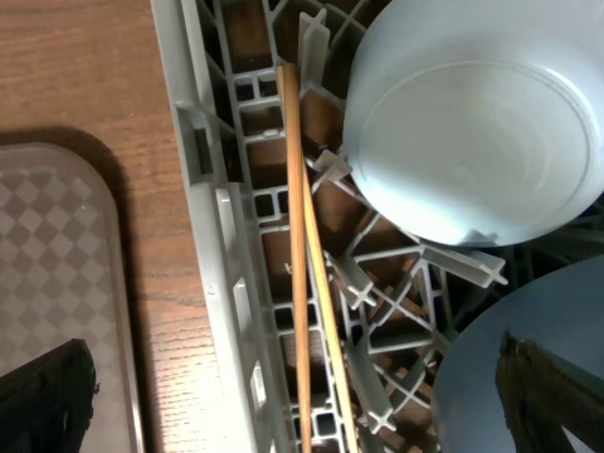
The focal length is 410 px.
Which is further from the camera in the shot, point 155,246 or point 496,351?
point 155,246

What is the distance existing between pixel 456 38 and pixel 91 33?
0.217m

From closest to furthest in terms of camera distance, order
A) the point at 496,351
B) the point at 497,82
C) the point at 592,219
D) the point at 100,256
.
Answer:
the point at 497,82, the point at 496,351, the point at 592,219, the point at 100,256

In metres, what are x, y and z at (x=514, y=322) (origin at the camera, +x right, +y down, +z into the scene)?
(0.082, 0.037, 0.161)

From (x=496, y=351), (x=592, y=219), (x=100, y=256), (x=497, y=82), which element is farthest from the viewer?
(x=100, y=256)

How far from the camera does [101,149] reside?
248 millimetres

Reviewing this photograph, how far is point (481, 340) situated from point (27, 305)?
0.262 m

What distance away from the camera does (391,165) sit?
16.6 cm

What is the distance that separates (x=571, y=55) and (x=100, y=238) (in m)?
0.249

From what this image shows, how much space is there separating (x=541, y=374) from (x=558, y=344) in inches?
3.18

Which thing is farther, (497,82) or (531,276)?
(531,276)

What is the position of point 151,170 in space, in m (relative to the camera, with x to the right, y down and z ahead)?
(-0.094, -0.035, 0.250)

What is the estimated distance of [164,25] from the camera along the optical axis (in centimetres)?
14.8

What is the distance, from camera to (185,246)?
0.830 feet

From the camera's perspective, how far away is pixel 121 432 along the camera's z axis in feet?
0.843

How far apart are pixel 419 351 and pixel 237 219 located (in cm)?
13.8

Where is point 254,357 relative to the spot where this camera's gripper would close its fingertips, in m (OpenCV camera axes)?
(-0.018, 0.025, 0.089)

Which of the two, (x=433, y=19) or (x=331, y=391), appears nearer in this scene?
(x=433, y=19)

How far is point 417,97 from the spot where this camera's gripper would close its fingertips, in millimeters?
107

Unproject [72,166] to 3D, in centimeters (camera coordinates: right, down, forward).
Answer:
(-14.1, -3.7, 24.4)

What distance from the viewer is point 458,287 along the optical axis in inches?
9.47

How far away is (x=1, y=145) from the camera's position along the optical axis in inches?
9.60

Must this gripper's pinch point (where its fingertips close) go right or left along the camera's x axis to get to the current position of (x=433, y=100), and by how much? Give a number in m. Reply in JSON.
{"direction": "right", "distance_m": 0.050}

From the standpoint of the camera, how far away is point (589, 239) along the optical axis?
21.2 cm

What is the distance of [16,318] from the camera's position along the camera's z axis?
25.2 cm

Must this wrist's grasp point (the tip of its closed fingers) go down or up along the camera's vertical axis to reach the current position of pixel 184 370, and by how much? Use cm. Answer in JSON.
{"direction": "down", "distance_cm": 5.7}

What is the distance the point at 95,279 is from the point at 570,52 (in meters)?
0.261
